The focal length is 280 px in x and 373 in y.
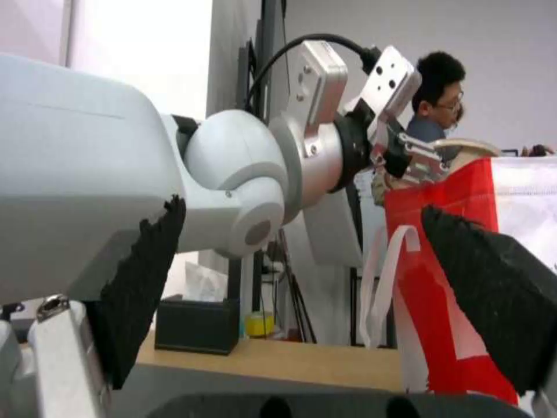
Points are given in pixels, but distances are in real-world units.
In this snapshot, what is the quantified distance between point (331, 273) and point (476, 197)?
2830mm

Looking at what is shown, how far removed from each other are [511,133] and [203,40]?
3.118 meters

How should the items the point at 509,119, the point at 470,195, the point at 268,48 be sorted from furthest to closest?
the point at 509,119, the point at 268,48, the point at 470,195

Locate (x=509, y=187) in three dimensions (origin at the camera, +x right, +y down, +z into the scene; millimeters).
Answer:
(192, -14, 232)

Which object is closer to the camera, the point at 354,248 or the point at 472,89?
the point at 354,248

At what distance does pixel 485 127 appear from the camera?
2790 millimetres

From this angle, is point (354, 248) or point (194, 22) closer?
point (194, 22)

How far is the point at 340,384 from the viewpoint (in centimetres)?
58.6

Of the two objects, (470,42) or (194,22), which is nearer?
(194,22)

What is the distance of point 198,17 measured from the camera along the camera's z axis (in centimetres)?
95.0

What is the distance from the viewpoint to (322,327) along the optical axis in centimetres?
299.4

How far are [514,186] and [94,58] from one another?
3.974 ft

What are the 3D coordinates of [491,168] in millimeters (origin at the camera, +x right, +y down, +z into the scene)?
(183, -27, 239)

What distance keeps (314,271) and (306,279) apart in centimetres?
10.3

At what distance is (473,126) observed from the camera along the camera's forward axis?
2.813 m

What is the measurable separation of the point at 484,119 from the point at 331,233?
2.022 metres

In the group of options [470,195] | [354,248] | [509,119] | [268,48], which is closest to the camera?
[470,195]

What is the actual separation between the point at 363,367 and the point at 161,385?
0.456 metres

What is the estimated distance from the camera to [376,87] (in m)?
0.325

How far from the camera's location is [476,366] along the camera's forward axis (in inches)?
9.38

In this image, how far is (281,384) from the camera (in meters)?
0.564

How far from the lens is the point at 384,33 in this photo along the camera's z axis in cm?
306.6

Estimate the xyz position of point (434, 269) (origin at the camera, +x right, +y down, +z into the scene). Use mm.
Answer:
(150, 43, 270)
